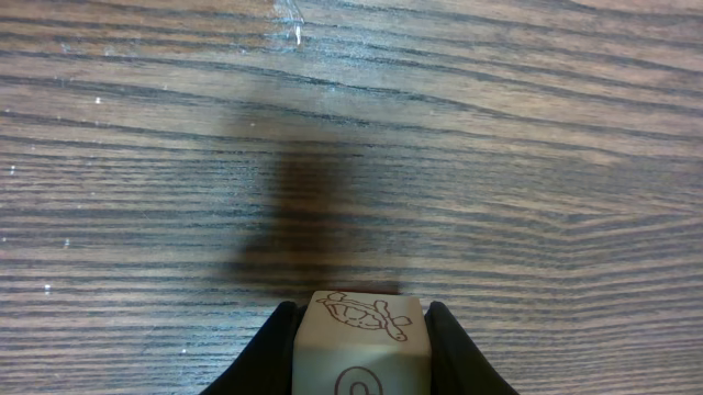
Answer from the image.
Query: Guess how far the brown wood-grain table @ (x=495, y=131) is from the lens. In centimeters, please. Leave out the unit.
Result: 11.3
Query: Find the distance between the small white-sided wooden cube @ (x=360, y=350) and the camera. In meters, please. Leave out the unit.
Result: 0.077
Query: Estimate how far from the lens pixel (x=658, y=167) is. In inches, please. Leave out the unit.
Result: 4.8
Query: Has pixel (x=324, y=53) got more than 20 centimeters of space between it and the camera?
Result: No
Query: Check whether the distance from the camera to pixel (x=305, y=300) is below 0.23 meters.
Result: Yes
